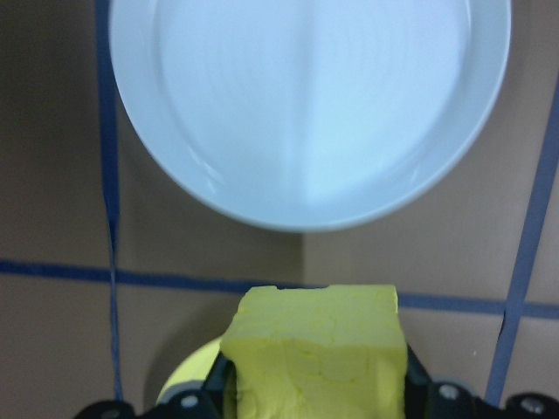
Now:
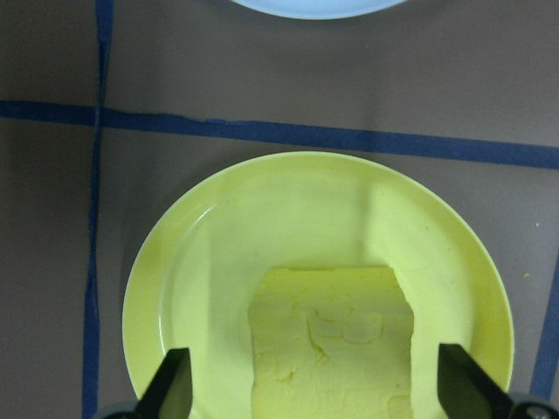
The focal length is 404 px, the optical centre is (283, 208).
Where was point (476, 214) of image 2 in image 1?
[427, 346]
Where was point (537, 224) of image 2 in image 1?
[475, 352]
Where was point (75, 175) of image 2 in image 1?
[97, 320]
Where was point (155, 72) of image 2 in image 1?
[160, 243]
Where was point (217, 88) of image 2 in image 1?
[214, 255]
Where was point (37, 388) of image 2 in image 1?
out of view
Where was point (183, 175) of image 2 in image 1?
[190, 320]
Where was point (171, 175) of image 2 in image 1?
[180, 321]
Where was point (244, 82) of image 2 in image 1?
[238, 251]
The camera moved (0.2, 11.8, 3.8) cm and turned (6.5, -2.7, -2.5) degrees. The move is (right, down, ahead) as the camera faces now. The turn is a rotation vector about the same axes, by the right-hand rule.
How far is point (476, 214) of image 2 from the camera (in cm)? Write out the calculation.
In image 1: (427, 346)
Lens distortion: small
Corrected for the turn = (427, 346) rotated by (-6.5, 2.7, 2.5) degrees = (449, 410)
Parallax in y = 410 - 214 = 196 px
Pixels from centre = 410 - 208 = 202 px
Depth = (focal length * move down - pixels from centre * move ahead) / parallax = (404 * 11.8 - 202 * 3.8) / 196 = (4767.2 - 767.6) / 196 = 3999.6 / 196 = 20.4 cm
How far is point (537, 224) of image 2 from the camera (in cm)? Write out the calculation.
In image 1: (475, 352)
Lens distortion: small
Corrected for the turn = (475, 352) rotated by (-6.5, 2.7, 2.5) degrees = (501, 420)
Parallax in y = 420 - 224 = 196 px
Pixels from centre = 420 - 208 = 212 px
Depth = (focal length * move down - pixels from centre * move ahead) / parallax = (404 * 11.8 - 212 * 3.8) / 196 = (4767.2 - 805.6) / 196 = 3961.6 / 196 = 20.2 cm
